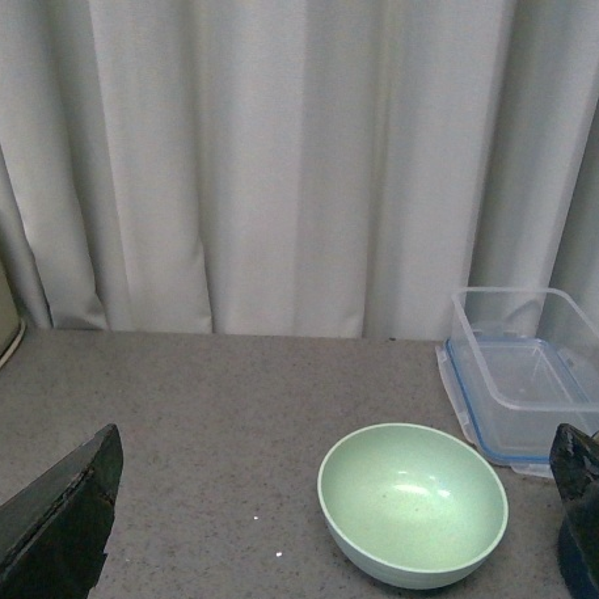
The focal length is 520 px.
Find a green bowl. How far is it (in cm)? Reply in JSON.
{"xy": [412, 501], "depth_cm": 42.9}
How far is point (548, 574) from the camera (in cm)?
38.1
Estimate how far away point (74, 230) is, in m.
0.613
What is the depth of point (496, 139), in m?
0.566
